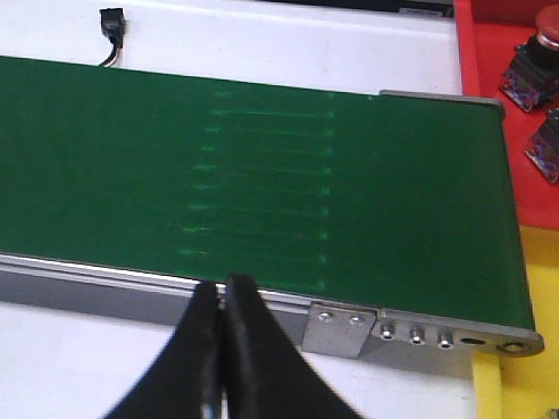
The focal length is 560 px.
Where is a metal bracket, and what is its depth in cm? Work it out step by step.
Position in the image: (336, 330)
Edges: (305, 327), (368, 335)
Size in pixels = √((368 − 305)² + (335 − 327)²) = 64 px
Real size ≈ 3.3 cm
Distance from the camera = focal length × real size / size in pixels = 560 × 3.3 / 64 = 28.9 cm
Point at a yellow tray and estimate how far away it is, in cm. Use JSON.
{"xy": [516, 390], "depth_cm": 32.1}
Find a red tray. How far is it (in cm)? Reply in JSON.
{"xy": [495, 9], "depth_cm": 49.1}
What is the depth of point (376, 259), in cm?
29.8
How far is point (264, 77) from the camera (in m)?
0.473
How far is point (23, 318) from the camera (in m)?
0.354
